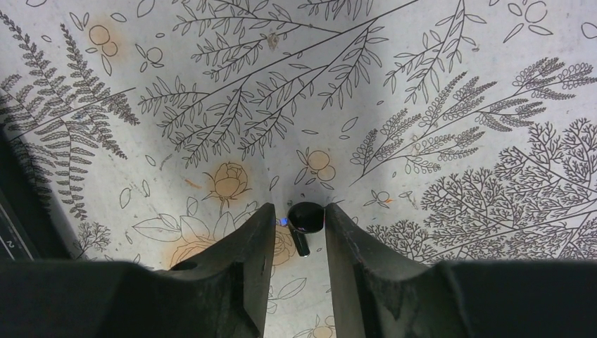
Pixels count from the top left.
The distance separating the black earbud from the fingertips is 3 millimetres.
